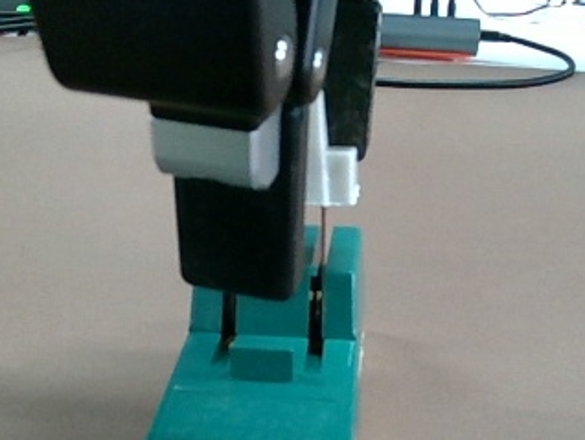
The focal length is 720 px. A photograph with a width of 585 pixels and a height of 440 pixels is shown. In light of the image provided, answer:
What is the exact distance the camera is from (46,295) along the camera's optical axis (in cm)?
25.6

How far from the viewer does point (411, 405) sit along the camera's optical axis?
0.201 meters

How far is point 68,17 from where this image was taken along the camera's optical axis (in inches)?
4.24

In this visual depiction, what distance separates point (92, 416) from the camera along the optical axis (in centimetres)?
19.7

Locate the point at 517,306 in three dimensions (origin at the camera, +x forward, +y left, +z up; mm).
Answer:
(250, -81, -31)

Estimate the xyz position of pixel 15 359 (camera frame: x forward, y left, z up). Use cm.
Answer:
(22.0, 8.5, -4.3)

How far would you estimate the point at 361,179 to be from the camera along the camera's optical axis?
0.359 metres

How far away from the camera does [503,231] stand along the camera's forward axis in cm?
30.8

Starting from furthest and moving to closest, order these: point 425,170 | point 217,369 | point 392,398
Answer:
1. point 425,170
2. point 392,398
3. point 217,369

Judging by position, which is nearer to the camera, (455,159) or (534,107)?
(455,159)

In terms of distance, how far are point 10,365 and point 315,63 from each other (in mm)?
149

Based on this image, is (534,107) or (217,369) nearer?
(217,369)

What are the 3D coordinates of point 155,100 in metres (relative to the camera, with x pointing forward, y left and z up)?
(0.112, 0.021, 0.018)

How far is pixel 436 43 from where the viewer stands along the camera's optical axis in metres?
0.619

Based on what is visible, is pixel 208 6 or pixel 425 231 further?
pixel 425 231

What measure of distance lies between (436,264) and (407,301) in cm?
3.2

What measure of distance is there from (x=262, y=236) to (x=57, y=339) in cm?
12.1

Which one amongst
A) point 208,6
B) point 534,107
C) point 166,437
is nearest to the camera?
point 208,6

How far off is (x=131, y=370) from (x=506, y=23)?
0.690m

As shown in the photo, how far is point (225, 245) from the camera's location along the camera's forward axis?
141mm

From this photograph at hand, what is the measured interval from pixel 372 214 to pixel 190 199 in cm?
18.9

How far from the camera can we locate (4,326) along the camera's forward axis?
0.237m

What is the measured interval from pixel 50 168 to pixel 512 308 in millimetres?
238
